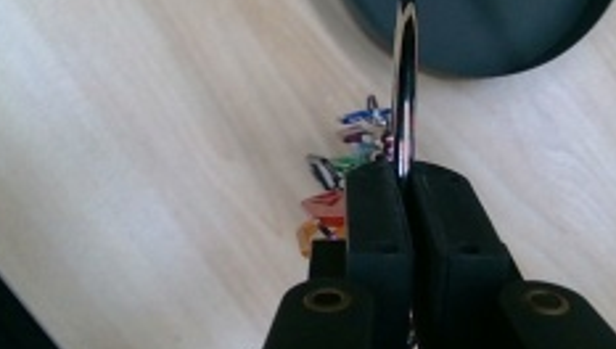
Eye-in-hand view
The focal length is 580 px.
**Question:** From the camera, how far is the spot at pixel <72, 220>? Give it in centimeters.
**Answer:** Roughly 31.0cm.

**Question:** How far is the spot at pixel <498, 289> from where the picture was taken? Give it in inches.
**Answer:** Around 3.1in.

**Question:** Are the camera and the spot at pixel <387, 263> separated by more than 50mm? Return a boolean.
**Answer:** true

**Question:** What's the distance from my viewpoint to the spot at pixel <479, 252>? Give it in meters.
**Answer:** 0.080m from the camera.

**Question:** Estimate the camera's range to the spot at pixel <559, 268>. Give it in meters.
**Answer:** Close to 0.320m.

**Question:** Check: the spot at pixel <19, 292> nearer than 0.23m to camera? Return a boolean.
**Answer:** false

